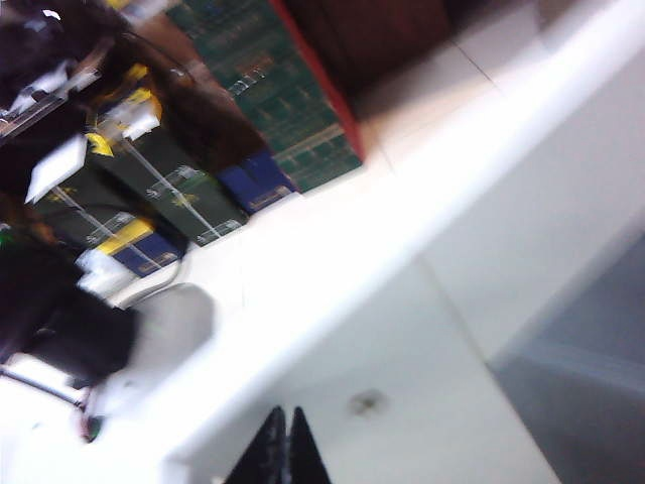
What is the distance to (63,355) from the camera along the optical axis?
32.0 centimetres

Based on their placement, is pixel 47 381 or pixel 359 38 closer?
pixel 47 381

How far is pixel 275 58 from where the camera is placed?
41.33 inches

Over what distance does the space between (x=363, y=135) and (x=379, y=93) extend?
0.202m

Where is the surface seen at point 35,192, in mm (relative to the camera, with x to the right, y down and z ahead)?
(-809, -134, 1274)

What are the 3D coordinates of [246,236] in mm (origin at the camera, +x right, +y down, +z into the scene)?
(-260, -13, 1451)

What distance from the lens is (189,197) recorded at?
135.4cm

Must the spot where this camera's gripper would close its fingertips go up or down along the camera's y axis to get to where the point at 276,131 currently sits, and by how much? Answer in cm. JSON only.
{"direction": "up", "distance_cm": 32.2}

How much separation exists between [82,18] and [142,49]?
142mm

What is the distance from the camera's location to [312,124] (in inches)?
47.44

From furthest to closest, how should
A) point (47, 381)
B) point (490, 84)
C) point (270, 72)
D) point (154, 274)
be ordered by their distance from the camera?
point (154, 274) → point (490, 84) → point (270, 72) → point (47, 381)

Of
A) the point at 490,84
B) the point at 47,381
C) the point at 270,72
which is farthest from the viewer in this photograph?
the point at 490,84

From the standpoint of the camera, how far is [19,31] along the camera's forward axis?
1043 mm

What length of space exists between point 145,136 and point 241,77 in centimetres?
30.7

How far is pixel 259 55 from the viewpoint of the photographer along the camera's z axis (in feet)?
3.395

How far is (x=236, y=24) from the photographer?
973 mm

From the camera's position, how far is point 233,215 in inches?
56.20

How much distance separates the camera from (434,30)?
4.897 ft

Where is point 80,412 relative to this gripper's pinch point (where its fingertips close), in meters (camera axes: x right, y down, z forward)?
(-0.177, 0.092, 0.249)

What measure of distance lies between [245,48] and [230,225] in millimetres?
594

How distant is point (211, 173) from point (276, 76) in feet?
1.235

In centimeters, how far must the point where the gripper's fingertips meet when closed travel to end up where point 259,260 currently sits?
126.9

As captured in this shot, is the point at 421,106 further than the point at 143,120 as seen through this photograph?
Yes

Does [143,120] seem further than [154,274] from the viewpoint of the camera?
No

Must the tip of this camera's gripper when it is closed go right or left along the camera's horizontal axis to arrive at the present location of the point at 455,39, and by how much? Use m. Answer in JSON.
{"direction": "right", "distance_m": 0.430}

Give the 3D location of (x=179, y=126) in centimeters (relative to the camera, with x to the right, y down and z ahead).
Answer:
(-40.3, -31.0, 125.0)

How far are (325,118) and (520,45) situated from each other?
0.641m
